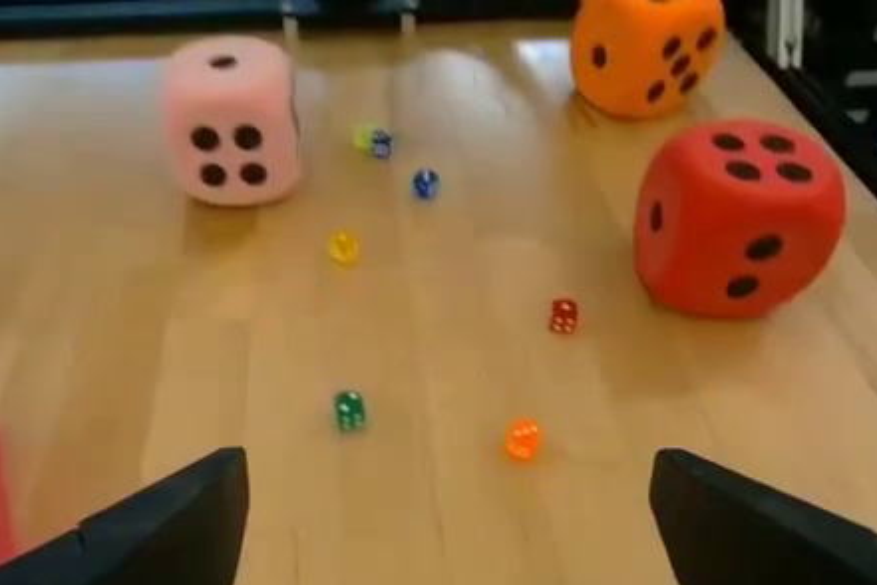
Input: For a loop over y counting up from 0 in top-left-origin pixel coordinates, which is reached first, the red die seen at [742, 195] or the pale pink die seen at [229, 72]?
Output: The pale pink die
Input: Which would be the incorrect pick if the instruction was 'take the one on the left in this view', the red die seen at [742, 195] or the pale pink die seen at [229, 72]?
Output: The red die
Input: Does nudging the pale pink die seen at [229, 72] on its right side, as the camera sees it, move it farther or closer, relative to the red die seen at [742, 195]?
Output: Farther
